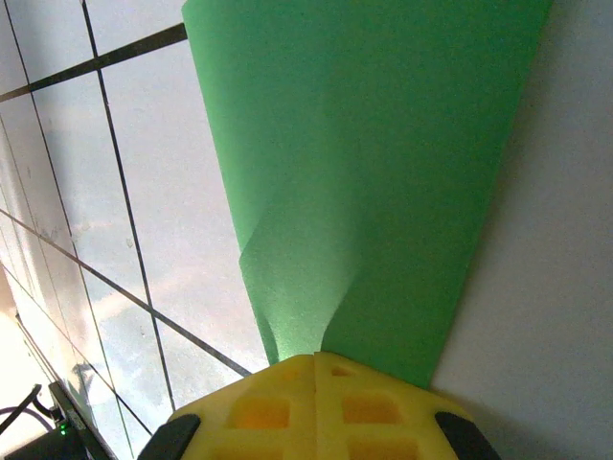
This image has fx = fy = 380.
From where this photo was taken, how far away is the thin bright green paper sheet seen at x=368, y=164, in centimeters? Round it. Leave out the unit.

7

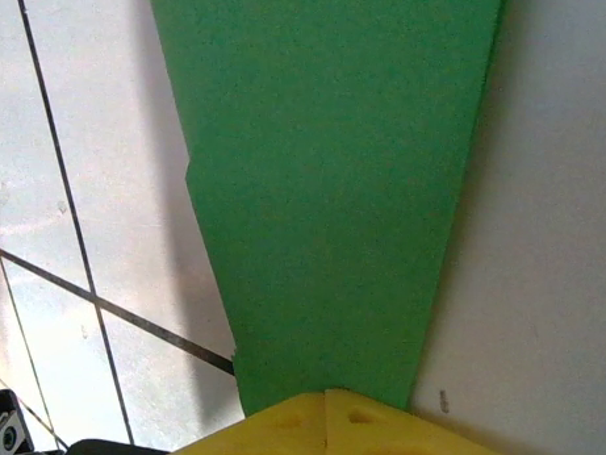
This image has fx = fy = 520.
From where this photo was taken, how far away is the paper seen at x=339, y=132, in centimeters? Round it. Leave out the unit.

8

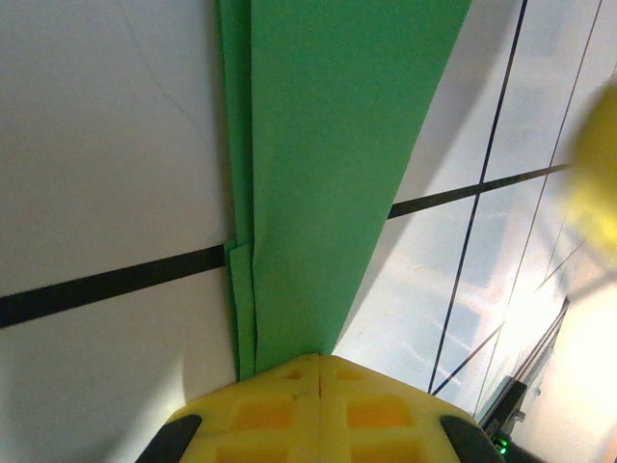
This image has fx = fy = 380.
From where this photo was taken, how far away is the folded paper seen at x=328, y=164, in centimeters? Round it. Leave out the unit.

7

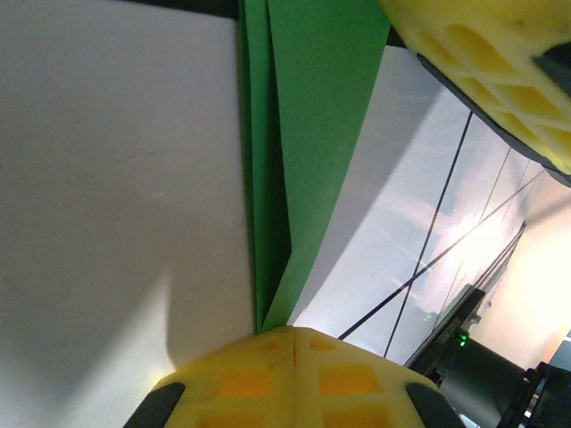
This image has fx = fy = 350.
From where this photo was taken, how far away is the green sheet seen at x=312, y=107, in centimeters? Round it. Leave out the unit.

6

